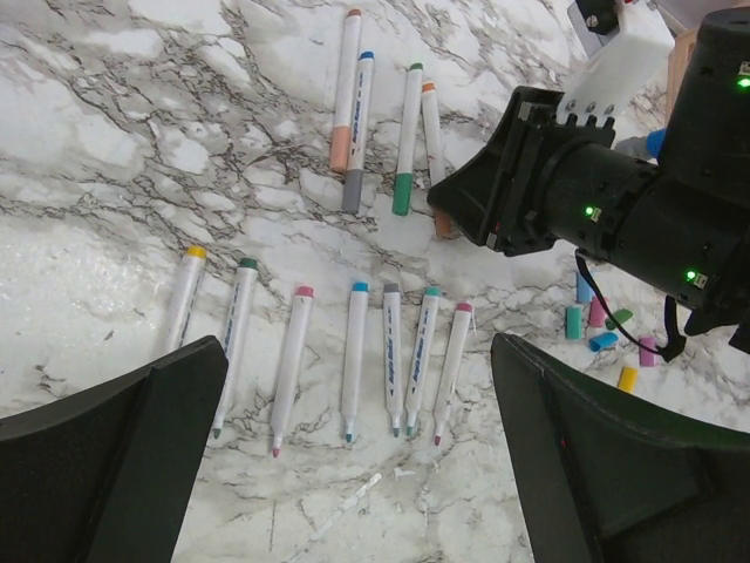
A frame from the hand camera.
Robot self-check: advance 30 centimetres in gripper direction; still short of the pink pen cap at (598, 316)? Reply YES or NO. NO.
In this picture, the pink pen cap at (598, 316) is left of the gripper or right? Right.
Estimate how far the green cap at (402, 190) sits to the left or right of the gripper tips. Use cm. Right by 2.6 centimetres.
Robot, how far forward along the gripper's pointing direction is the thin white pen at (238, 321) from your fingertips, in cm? 8.5 centimetres.
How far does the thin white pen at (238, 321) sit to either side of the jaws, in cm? Left by 7.9 centimetres.
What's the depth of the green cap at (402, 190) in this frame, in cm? 34.7 centimetres.
